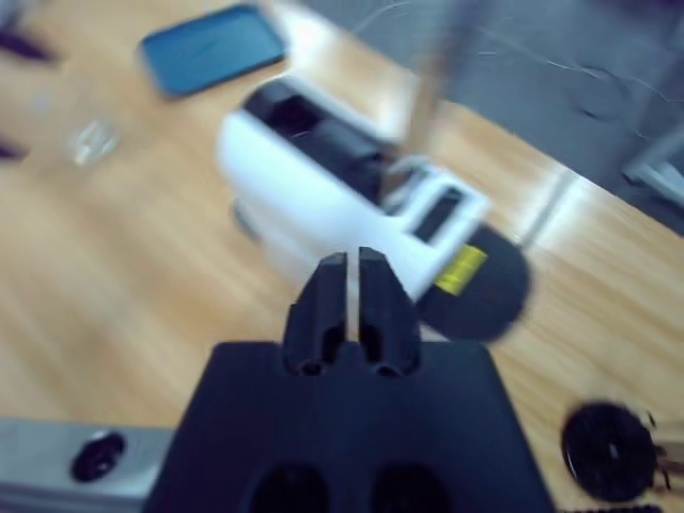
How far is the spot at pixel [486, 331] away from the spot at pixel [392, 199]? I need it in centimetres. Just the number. 11.8
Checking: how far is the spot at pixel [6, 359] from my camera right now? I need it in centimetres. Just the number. 36.3
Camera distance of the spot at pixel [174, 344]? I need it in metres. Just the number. 0.380
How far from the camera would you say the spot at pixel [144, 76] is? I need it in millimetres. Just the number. 535
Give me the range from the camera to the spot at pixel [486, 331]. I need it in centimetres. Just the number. 23.1
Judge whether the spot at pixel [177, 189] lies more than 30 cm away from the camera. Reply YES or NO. YES
